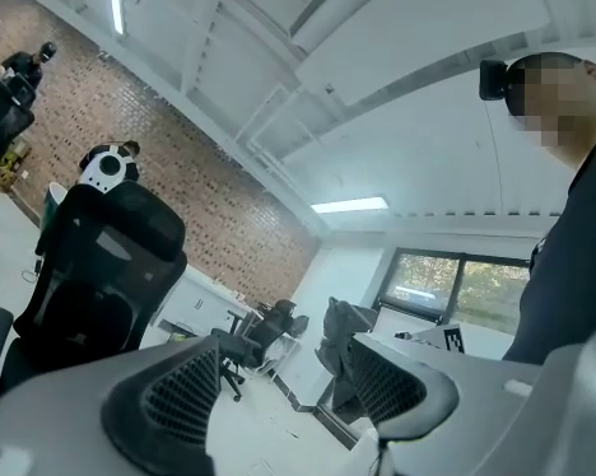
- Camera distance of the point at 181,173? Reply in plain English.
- It's 2.4 metres away.
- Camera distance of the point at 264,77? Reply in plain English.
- It's 1.8 metres away.
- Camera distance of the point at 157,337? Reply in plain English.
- It's 1.7 metres away.
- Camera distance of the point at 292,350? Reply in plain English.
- It's 2.7 metres away.
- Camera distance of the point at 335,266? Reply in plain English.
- It's 3.3 metres away.
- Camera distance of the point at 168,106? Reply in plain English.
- It's 2.2 metres away.
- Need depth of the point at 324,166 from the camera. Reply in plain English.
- It's 2.7 metres away.
